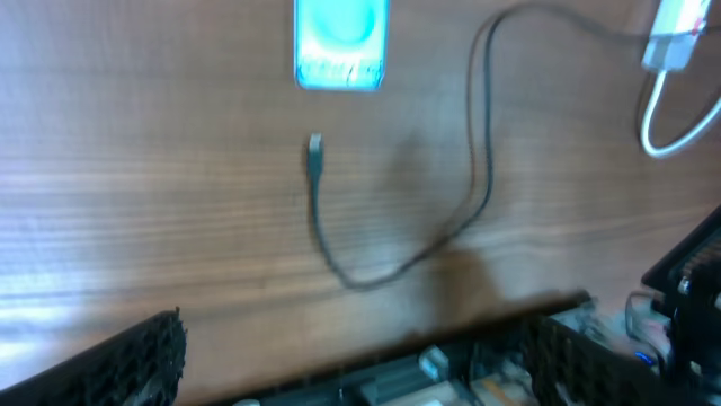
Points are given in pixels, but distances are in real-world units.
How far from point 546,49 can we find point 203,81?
325 mm

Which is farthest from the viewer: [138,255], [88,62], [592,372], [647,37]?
[647,37]

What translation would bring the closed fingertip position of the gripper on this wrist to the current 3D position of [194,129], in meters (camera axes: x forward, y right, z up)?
(0.160, -0.116, 0.086)

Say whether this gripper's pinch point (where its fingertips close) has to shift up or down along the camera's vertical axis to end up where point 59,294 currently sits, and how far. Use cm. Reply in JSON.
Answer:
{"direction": "down", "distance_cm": 3.0}

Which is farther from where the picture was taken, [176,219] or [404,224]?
[404,224]

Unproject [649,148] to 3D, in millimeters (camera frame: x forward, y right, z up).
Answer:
(480, 384, 74)

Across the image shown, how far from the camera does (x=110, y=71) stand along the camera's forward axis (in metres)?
0.225

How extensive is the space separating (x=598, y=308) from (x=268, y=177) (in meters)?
0.563

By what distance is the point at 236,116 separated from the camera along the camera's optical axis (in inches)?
10.37

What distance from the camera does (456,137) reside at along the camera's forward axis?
35.1cm

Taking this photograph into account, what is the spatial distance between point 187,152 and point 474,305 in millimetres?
358

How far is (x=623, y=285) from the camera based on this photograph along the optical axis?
0.586 m

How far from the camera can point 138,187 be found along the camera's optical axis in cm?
25.2

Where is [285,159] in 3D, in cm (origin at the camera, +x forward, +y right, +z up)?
(28.9, -6.0, 3.5)

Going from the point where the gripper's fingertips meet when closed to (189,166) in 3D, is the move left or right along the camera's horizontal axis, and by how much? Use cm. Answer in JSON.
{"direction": "left", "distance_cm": 12.2}

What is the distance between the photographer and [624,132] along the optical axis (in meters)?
0.459

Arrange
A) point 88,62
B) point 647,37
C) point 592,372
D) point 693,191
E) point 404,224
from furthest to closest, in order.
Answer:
point 693,191
point 647,37
point 404,224
point 88,62
point 592,372

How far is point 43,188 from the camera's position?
22.9cm

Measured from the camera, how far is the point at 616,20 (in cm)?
39.2

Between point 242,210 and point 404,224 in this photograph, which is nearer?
point 242,210

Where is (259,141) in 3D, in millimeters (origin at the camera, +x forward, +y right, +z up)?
(276, -77, 47)

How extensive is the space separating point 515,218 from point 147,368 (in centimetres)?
41.2

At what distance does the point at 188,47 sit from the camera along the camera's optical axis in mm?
238

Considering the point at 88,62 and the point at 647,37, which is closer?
the point at 88,62

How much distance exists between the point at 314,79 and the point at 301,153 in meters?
0.058

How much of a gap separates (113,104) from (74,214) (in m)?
0.079

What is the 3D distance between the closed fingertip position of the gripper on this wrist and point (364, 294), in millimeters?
277
